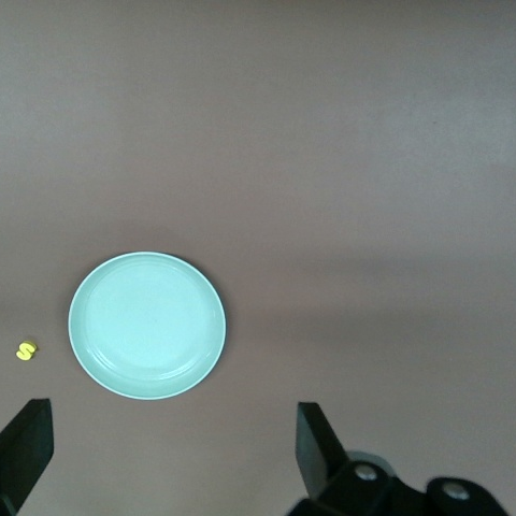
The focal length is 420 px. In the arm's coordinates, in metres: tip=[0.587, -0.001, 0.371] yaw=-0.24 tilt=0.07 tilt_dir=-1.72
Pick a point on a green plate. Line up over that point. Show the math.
Green plate: at (148, 325)
Where the gripper would land: (192, 252)
Offset right in the picture ≈ -0.058 m
Offset up in the picture ≈ -0.096 m
Picture right, in the arm's axes = (cos(yaw), sin(yaw)) = (cos(-0.24), sin(-0.24)) = (0.971, -0.238)
Picture up, in the arm's axes = (-sin(yaw), cos(yaw)) = (0.238, 0.971)
Move = offset right * picture right + offset up * picture up = -0.058 * (0.971, -0.238) + (-0.096) * (0.238, 0.971) = (-0.079, -0.079) m
New position = tip + move = (0.587, -0.001) + (-0.079, -0.079) = (0.508, -0.080) m
Length of the move = sqrt((-0.079)^2 + (-0.079)^2) = 0.112 m
Lined up before the move (within 0.02 m)? 0.112 >= 0.02, so no
